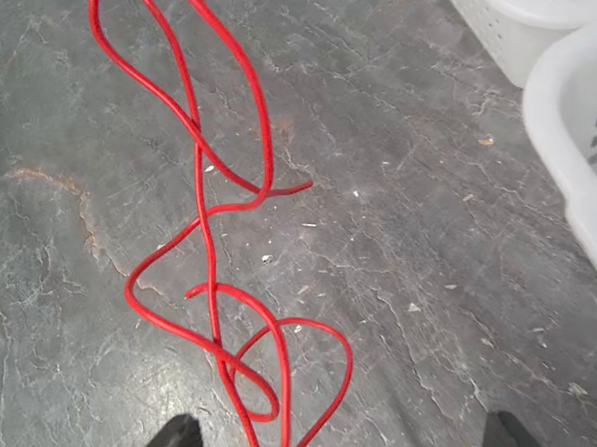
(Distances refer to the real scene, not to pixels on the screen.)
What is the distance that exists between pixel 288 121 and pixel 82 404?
0.209 metres

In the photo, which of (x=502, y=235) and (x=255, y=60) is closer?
(x=502, y=235)

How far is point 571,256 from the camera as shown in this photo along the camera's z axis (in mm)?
245

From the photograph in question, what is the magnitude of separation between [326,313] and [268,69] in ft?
0.603

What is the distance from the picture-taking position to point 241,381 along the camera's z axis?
26.9cm

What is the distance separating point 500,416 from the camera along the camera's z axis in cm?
9.0

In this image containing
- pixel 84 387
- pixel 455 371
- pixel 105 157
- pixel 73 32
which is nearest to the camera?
pixel 455 371

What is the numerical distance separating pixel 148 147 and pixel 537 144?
0.902 ft

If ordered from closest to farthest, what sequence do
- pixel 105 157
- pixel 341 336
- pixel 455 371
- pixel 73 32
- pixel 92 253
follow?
pixel 455 371 < pixel 341 336 < pixel 92 253 < pixel 105 157 < pixel 73 32

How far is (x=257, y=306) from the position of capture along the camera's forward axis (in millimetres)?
275

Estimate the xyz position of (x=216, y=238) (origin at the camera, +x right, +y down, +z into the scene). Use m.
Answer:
(-0.052, 0.008, 0.307)

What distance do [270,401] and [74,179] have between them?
0.217 meters

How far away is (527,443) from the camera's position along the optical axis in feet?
0.263

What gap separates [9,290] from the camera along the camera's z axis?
33.2 centimetres

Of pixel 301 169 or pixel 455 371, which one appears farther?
pixel 301 169

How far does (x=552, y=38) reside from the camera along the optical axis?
0.670ft

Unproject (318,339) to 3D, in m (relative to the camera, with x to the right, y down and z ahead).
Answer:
(0.013, 0.062, 0.266)

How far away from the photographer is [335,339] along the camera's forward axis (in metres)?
0.263

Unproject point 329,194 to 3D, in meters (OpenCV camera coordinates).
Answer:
(0.022, -0.019, 0.297)

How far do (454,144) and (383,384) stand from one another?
0.147m

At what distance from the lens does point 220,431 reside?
0.858ft

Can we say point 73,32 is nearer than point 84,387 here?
No
